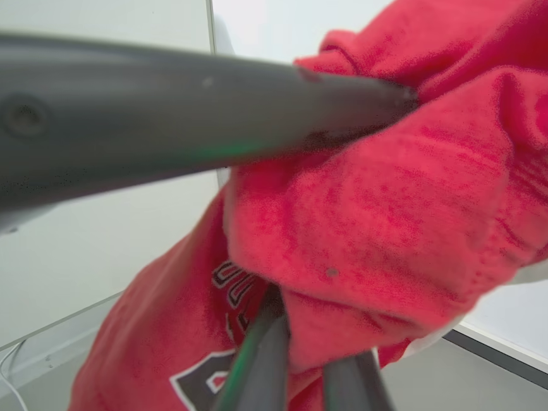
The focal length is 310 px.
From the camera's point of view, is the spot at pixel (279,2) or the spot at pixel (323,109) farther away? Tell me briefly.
The spot at pixel (279,2) is the farther one.
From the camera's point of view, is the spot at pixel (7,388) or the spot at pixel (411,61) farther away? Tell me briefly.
The spot at pixel (7,388) is the farther one.
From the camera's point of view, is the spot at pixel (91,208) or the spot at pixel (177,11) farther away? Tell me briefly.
The spot at pixel (177,11) is the farther one.
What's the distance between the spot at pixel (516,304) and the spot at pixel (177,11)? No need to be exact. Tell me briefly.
Around 0.94 meters.
